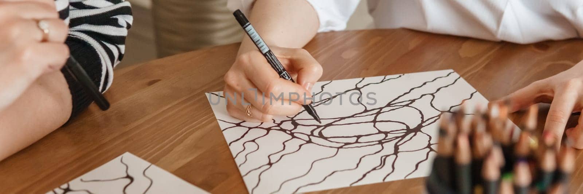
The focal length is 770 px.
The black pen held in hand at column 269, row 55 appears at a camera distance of 71.8cm.
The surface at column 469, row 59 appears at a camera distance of 83.9cm.
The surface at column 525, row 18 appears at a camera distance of 88.4cm.
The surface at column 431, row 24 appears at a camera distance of 90.0cm.
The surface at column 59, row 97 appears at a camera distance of 69.9cm.
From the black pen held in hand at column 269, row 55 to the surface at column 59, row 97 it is 19.4cm.
